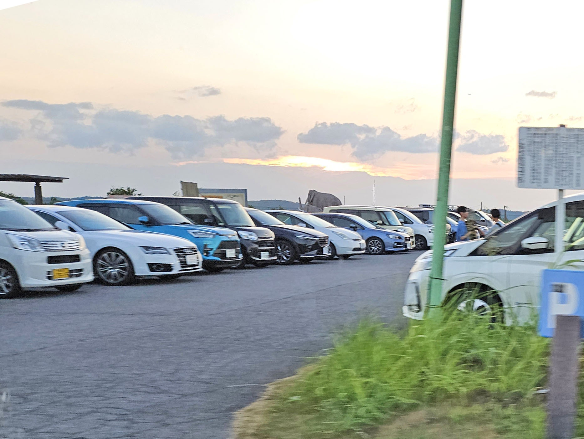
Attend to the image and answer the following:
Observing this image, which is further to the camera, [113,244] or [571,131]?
[113,244]

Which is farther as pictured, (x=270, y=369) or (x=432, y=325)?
(x=270, y=369)

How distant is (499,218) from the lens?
1638 cm

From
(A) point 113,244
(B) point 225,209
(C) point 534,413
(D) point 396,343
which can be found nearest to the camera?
(C) point 534,413

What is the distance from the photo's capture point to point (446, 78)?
6.11m

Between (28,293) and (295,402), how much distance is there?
870 cm

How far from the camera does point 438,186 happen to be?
608cm

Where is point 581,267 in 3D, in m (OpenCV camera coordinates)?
(2.54, 0.42, 6.69)

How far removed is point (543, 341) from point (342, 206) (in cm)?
2592

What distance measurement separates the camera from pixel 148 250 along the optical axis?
1401 cm

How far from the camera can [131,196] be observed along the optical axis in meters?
20.0

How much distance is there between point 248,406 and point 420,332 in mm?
1311

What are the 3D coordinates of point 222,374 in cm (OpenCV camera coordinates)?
(-57, 127, 624)

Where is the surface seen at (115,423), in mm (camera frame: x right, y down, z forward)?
(-1103, 1273, 4750)

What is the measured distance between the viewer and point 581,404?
14.6 ft

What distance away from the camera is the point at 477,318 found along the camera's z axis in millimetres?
5711

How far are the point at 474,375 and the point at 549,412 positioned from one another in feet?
3.55

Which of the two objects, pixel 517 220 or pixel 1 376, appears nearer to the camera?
pixel 1 376

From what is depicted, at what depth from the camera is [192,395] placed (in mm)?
5520

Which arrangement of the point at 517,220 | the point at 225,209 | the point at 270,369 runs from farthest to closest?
the point at 225,209
the point at 517,220
the point at 270,369

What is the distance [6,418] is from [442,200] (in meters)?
3.54

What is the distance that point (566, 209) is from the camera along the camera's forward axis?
293 inches

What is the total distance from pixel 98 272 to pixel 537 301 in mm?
9568
